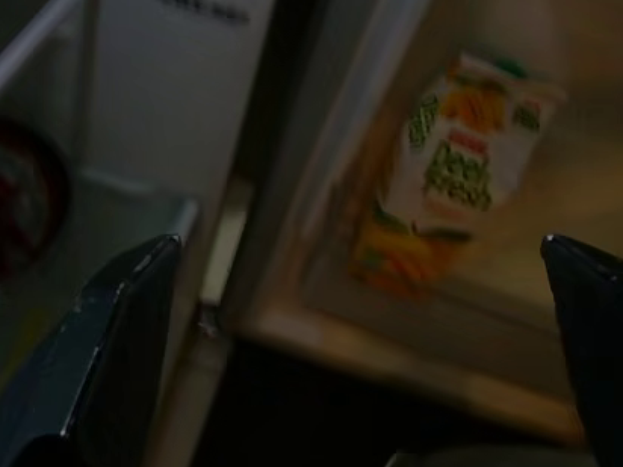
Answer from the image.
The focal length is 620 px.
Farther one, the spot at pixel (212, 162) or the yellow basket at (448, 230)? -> Not visible.
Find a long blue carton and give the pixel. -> No long blue carton in this image.
